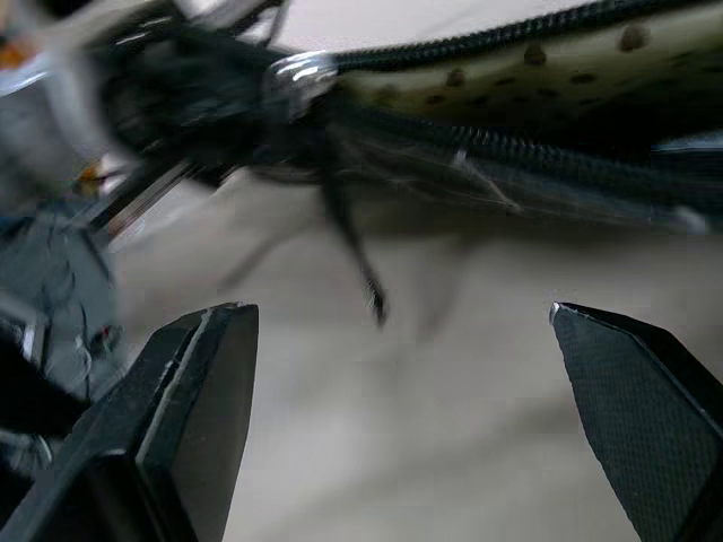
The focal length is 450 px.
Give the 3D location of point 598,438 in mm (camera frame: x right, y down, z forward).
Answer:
(47, 32, 85)

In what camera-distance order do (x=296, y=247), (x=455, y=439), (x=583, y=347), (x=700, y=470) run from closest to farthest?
(x=700, y=470) < (x=583, y=347) < (x=455, y=439) < (x=296, y=247)

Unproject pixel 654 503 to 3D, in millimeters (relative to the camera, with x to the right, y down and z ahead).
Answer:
(47, 36, 69)

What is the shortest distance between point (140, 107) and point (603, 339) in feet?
0.51

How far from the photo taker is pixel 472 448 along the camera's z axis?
0.403 ft

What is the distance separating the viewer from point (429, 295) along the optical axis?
16.7 cm

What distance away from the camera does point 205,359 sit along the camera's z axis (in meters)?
0.07

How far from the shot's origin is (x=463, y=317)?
0.16 metres

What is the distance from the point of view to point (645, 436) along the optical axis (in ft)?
0.23

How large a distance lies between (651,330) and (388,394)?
0.09 m

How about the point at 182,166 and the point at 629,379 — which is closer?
the point at 629,379

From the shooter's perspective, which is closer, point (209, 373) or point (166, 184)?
point (209, 373)

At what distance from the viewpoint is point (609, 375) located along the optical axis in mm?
80

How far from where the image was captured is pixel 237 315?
0.08m

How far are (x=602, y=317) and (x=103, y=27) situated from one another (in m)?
0.17

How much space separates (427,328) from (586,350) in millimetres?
76

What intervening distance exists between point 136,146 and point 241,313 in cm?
11.1

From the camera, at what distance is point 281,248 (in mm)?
219

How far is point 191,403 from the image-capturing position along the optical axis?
6.0 centimetres

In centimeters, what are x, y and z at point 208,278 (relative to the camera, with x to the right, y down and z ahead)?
(-7.7, 0.4, 23.4)

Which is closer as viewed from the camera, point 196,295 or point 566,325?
point 566,325

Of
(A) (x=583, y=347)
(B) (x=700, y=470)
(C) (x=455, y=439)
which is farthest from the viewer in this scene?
(C) (x=455, y=439)

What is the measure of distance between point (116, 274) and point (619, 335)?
27.1 centimetres
